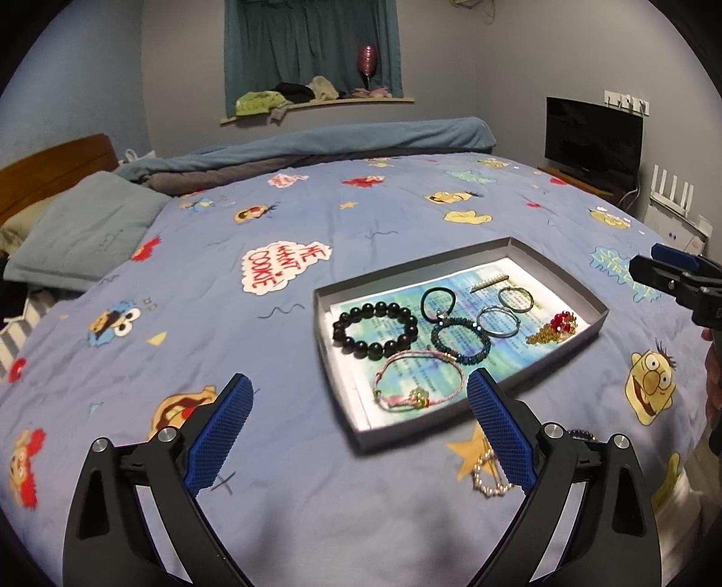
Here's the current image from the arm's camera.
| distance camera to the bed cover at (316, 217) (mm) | 582 |
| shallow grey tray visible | Yes. |
